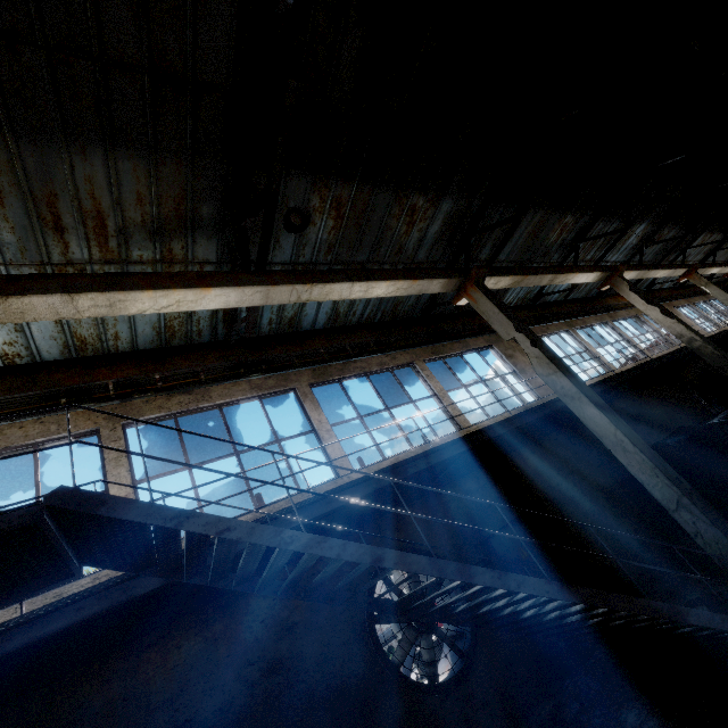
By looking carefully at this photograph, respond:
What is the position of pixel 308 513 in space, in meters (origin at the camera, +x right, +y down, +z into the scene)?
(-0.73, 1.98, 4.82)

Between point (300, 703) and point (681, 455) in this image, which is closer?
point (300, 703)

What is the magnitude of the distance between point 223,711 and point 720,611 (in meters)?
7.03

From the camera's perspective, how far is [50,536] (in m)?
2.37

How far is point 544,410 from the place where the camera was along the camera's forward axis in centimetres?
810

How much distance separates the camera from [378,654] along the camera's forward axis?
5.96 meters

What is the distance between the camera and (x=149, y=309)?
231 inches

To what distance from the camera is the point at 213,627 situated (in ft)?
18.3

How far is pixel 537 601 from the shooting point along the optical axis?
3.19 meters

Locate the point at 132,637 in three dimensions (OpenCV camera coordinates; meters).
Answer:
(-3.14, 3.71, 4.93)

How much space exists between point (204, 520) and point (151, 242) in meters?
6.25

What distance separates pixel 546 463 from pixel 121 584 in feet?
33.7

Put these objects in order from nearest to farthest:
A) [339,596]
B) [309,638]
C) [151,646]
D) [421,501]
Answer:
[339,596] < [151,646] < [309,638] < [421,501]

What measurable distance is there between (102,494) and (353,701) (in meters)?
5.57

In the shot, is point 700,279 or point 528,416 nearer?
point 528,416

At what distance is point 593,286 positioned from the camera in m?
20.0

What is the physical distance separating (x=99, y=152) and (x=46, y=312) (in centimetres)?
255

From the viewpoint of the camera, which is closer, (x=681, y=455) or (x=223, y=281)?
(x=223, y=281)

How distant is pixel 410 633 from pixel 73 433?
7.15 m

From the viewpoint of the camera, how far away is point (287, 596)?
11.2ft

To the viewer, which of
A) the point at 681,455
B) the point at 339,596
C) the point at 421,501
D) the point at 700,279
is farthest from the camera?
the point at 700,279

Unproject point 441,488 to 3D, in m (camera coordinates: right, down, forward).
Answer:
(1.86, 2.97, 8.68)

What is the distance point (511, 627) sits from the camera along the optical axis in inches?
154
